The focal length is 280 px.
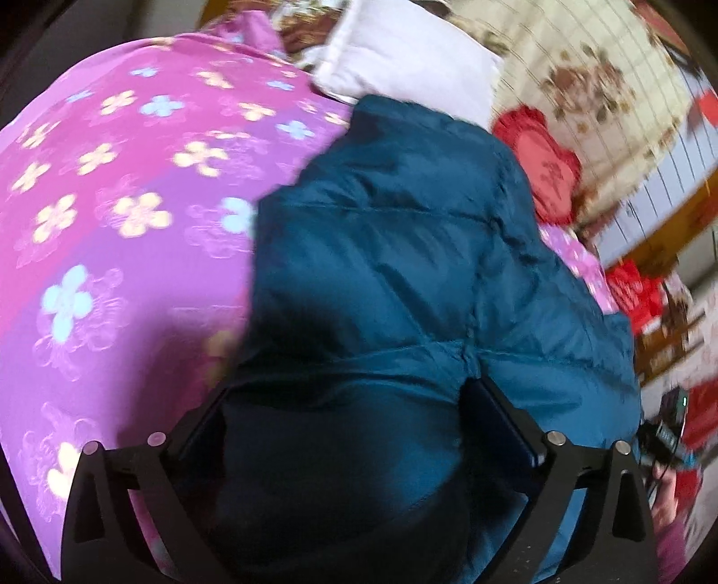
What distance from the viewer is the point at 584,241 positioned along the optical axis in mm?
748

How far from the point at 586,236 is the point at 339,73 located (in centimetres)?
94.5

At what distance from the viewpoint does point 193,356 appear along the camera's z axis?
0.111m

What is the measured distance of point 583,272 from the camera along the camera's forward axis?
623 millimetres

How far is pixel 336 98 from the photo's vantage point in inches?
13.24

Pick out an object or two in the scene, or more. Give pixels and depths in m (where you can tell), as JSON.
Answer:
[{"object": "teal quilted puffer jacket", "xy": [404, 251]}, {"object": "red heart cushion", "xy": [547, 165], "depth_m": 0.631}, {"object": "floral blanket", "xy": [583, 67]}, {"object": "pink flowered bedsheet", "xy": [112, 202]}, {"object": "white pillow", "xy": [404, 54]}]

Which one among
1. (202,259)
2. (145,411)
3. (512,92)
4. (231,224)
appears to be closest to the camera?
(145,411)

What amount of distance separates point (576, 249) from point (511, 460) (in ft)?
3.118

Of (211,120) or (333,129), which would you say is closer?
(211,120)

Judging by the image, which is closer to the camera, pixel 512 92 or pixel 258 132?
pixel 258 132

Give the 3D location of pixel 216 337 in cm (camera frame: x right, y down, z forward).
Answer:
(-7.0, 1.7, 12.1)

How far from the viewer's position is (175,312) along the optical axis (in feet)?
0.378

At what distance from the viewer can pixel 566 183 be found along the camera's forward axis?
2.201 feet

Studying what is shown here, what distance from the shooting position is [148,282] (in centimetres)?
11.3

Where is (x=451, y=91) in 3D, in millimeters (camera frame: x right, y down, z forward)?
(174, -398, 391)

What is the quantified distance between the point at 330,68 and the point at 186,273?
41.5cm

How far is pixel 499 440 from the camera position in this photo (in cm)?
7.3

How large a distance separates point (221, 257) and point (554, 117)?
987mm
